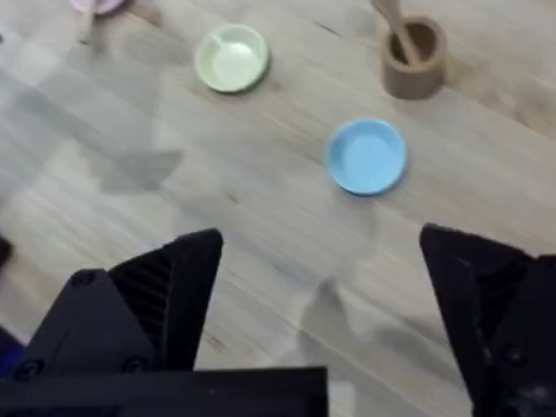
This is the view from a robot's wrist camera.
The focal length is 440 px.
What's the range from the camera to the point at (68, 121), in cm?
51.9cm
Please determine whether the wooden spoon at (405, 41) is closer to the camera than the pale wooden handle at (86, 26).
yes
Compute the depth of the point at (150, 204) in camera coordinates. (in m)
0.476m
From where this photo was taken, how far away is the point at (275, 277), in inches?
17.0in
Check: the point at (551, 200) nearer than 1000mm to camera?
yes
